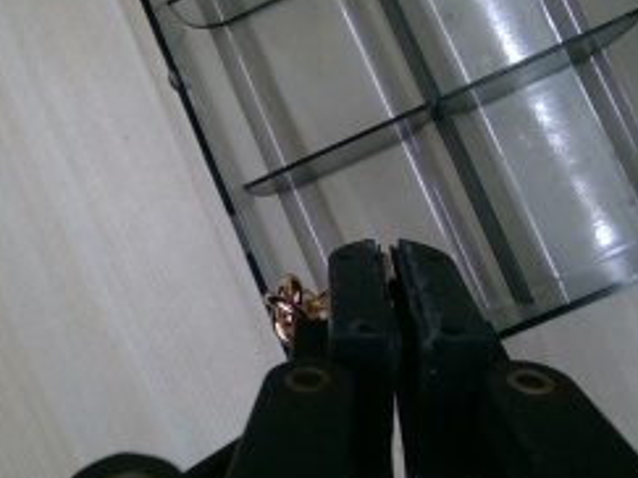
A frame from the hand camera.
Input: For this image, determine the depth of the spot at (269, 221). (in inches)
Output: roughly 7.2 in
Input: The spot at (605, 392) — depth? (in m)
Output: roughly 0.170 m
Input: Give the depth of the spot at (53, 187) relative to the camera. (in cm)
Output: roughly 19.4 cm
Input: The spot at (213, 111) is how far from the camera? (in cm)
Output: roughly 18.7 cm
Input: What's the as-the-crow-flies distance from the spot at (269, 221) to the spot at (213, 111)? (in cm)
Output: roughly 4.1 cm
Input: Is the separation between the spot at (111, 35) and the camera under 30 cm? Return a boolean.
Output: true
